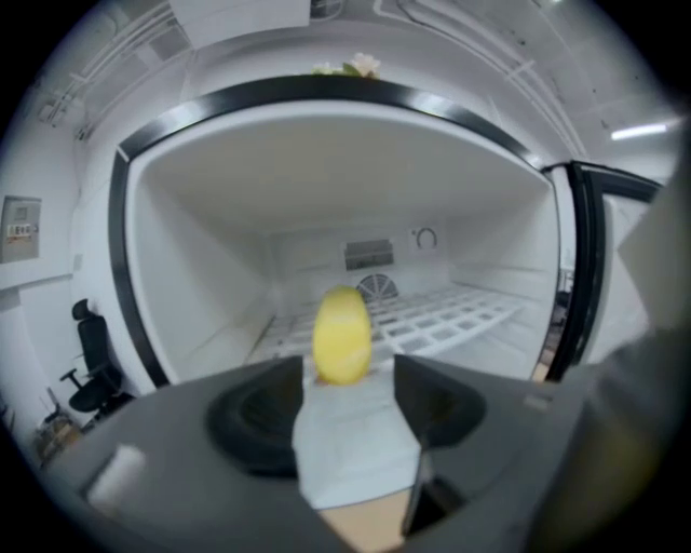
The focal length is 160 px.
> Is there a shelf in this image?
Yes
